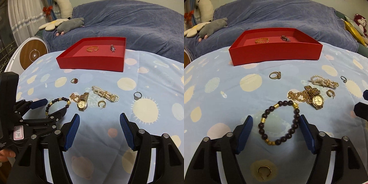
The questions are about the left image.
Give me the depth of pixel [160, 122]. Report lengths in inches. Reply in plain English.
5.1 inches or so.

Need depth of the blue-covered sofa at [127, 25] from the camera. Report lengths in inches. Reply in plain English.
It's roughly 29.7 inches from the lens.

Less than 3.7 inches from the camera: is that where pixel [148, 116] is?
no

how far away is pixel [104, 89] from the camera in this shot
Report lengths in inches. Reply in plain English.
Looks like 8.5 inches.

